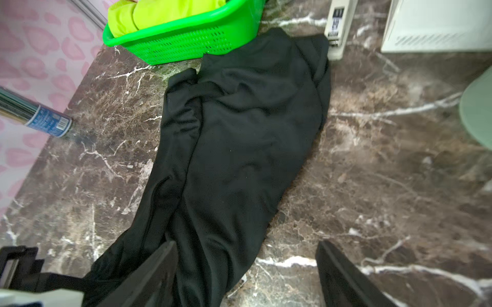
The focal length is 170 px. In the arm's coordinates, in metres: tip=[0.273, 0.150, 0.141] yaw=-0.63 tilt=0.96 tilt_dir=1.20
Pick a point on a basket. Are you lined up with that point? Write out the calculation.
Basket: at (212, 32)
Where the gripper would land if lowered vertically: (282, 247)
Offset right in the picture ≈ -0.080 m
Offset up in the picture ≈ 0.313 m
Picture right, in the arm's axes = (cos(yaw), sin(yaw)) = (cos(-0.63), sin(-0.63)) = (0.808, -0.589)
Picture up, in the arm's axes = (-sin(yaw), cos(yaw)) = (0.589, 0.808)
Move = offset right × picture right + offset up × picture up = -0.080 × (0.808, -0.589) + 0.313 × (0.589, 0.808) = (0.120, 0.300) m
New position = tip + move = (0.273, 0.150) + (0.120, 0.300) = (0.393, 0.450) m
Distance to move = √(0.120² + 0.300²) = 0.323 m
Lined up (within 0.02 m)? 0.323 ≥ 0.02, so no
